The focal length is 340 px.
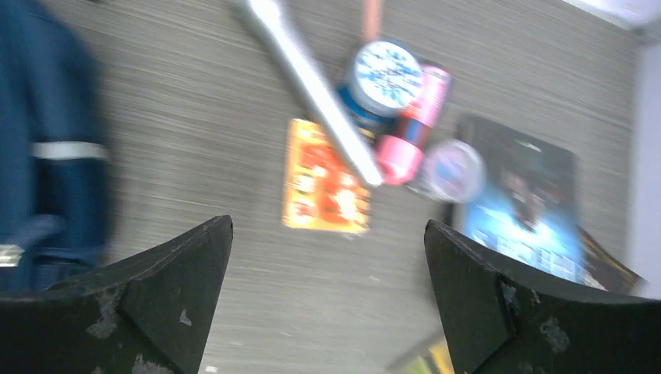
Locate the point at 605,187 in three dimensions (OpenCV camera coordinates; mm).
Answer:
(376, -1, 459)

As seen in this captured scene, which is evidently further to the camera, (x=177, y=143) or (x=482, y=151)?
(x=482, y=151)

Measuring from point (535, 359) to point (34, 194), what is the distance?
0.964 ft

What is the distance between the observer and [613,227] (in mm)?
459

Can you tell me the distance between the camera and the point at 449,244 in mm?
118

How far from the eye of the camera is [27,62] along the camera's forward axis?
0.221 metres

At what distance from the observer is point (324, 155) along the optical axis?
333 millimetres

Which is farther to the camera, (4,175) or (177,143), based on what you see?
(177,143)

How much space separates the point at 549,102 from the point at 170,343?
0.504m

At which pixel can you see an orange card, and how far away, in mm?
(323, 187), 330 mm

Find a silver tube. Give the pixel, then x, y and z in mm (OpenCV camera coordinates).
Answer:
(312, 82), at (-18, -96, 305)

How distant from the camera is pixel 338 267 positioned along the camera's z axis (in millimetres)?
338

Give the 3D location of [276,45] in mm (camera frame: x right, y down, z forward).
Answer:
(-51, -130, 306)

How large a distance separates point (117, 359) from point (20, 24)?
26.2cm

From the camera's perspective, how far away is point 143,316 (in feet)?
0.267

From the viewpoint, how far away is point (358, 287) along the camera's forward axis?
1.125ft

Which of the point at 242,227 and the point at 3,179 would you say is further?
the point at 242,227

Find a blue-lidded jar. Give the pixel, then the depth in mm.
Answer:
[385,78], 293 mm

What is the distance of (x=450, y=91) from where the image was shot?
0.395m

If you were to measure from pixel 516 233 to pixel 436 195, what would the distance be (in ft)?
0.330
